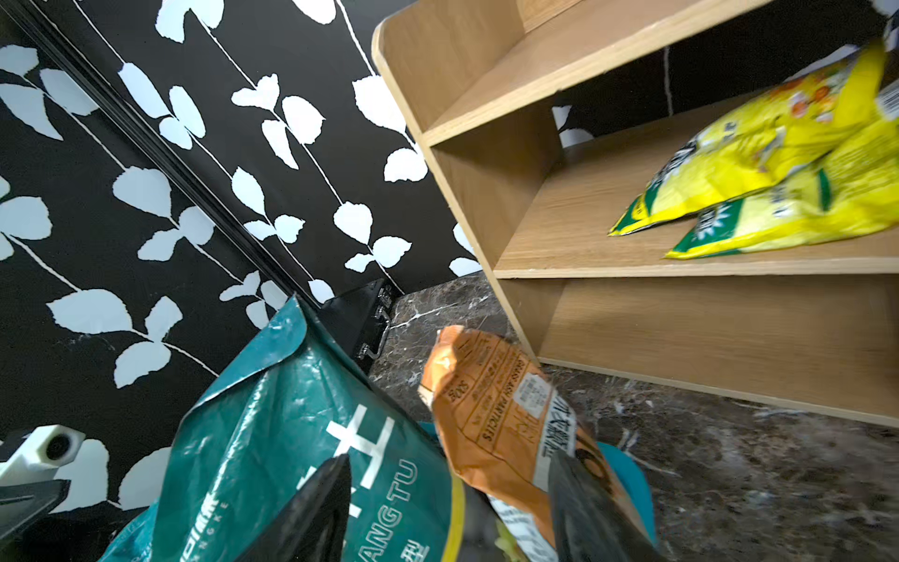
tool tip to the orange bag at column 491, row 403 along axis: 0.071m
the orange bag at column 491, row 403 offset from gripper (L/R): Right 0.025m
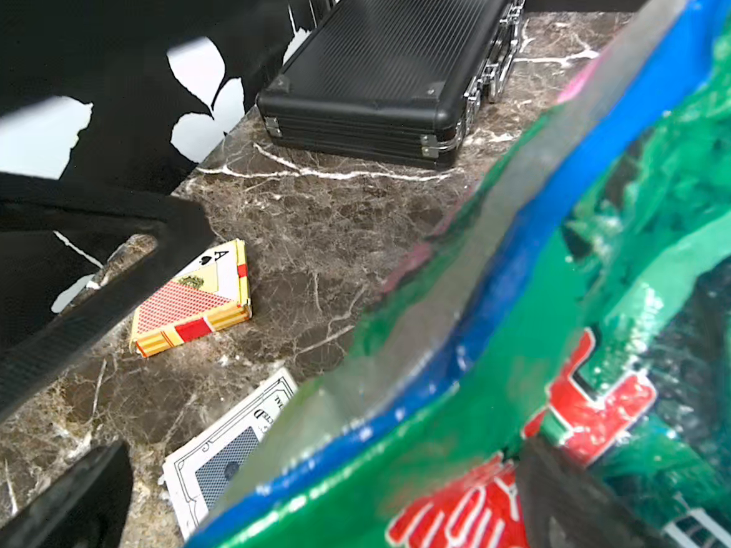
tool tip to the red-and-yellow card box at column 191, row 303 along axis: 0.209m
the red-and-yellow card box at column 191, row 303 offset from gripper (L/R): Left 0.104m
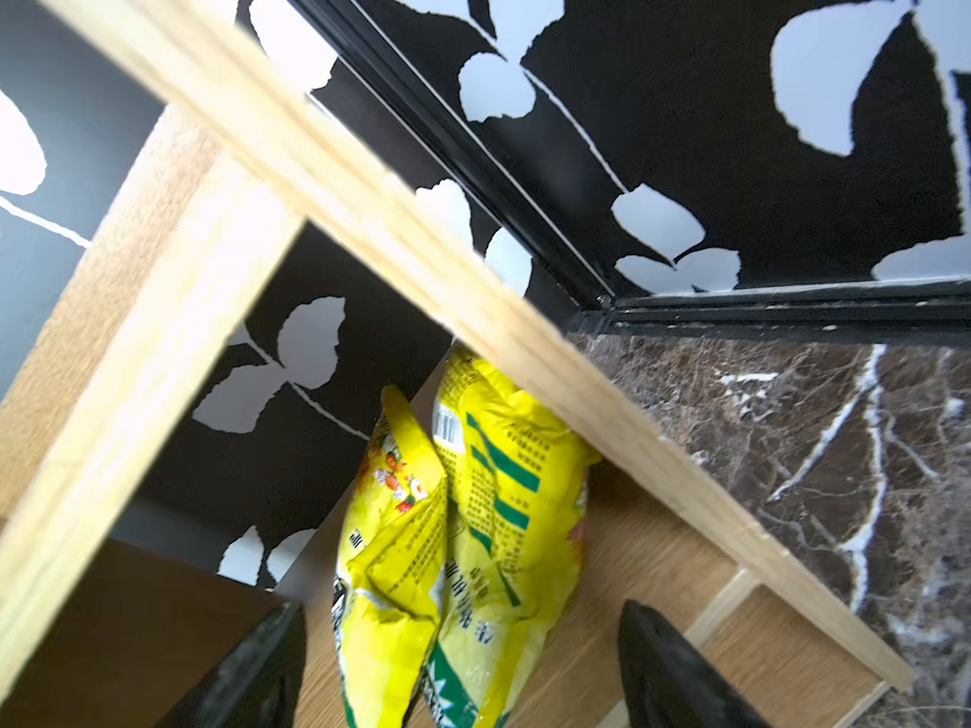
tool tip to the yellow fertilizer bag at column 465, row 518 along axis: 0.049m
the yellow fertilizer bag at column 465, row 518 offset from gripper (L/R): Right 0.003m
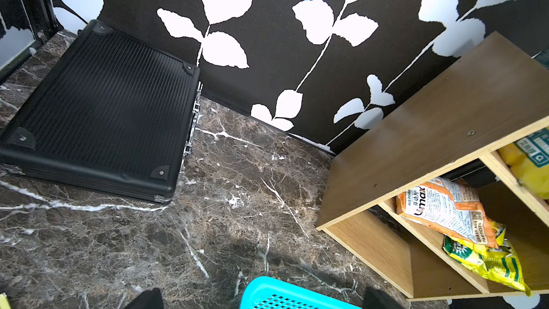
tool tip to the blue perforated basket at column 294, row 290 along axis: 0.119m
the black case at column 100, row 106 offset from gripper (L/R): Left 0.247m
